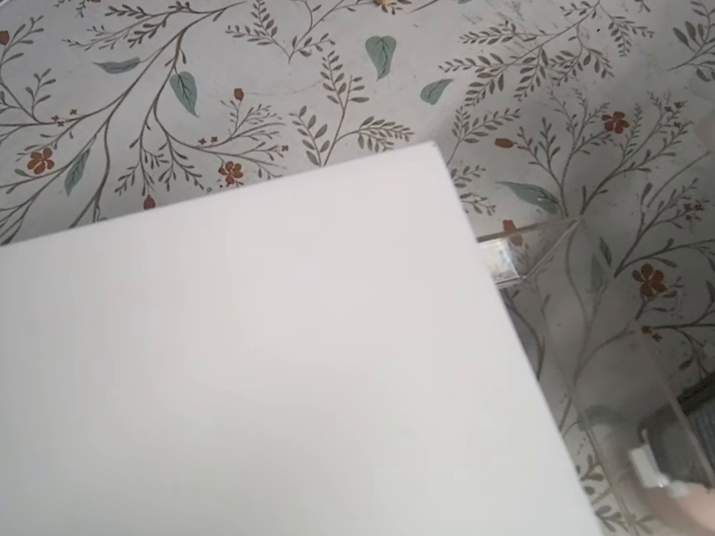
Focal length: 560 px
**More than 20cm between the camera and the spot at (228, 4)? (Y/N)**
Y

